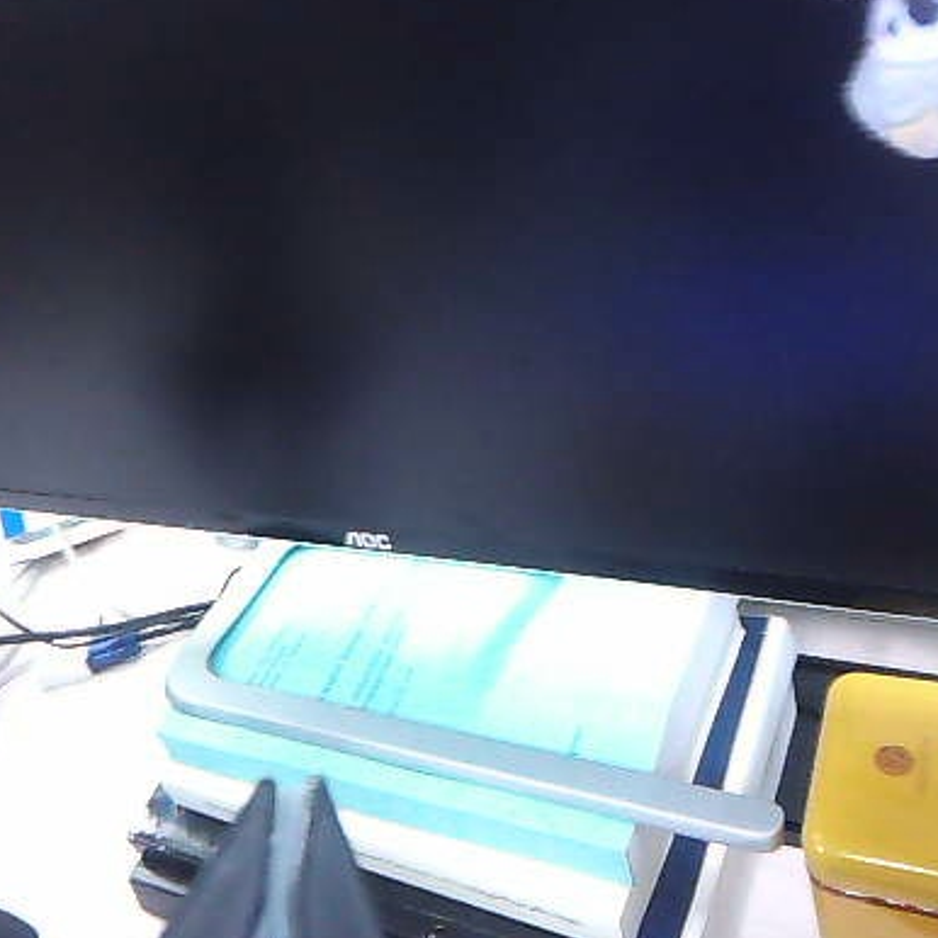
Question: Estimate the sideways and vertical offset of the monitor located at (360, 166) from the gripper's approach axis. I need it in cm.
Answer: Left 0.8 cm; down 5.5 cm.

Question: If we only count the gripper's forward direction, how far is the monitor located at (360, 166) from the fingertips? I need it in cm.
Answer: 29.1 cm.

